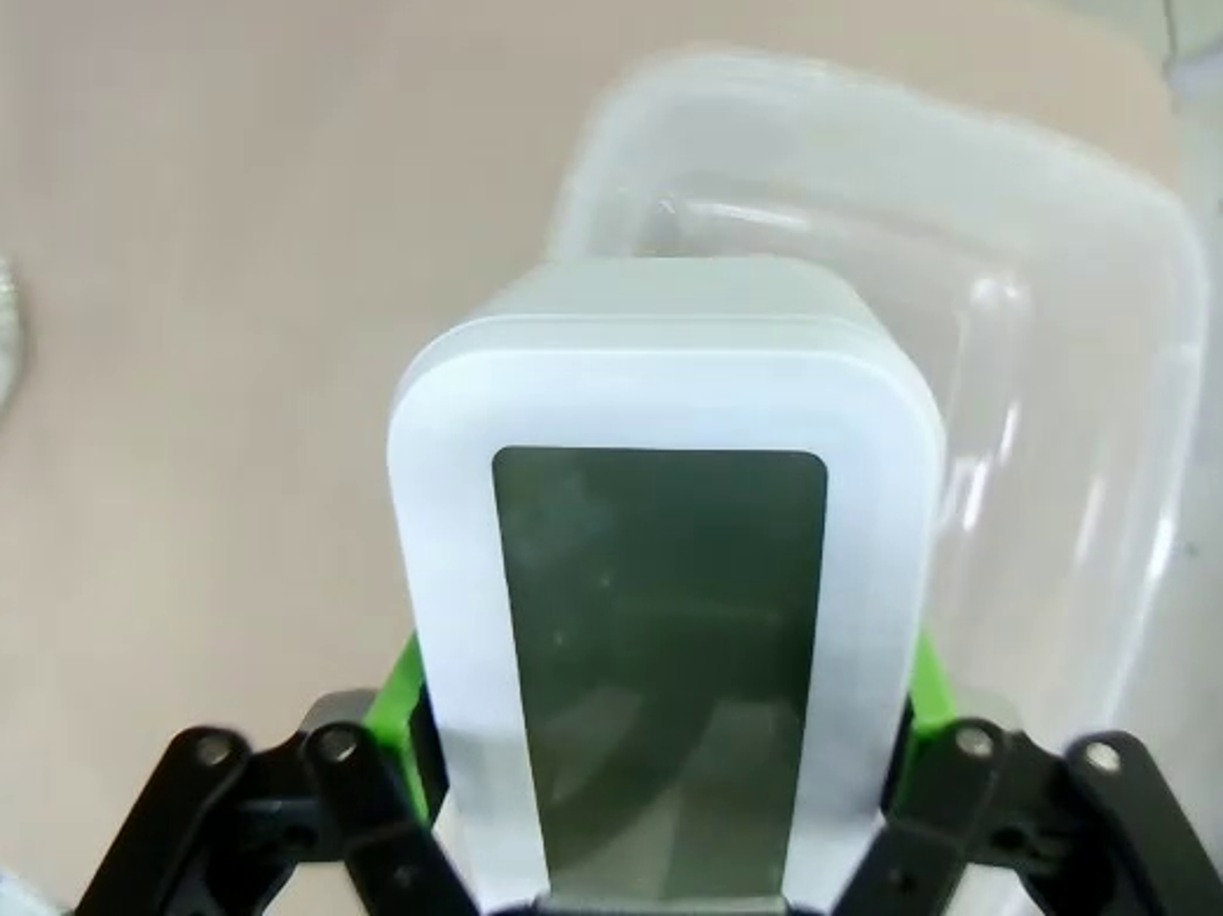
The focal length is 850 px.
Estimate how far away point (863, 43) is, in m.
0.330
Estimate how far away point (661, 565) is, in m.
0.094
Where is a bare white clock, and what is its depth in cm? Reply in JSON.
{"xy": [661, 568], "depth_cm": 9.4}
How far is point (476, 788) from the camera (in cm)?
10.9
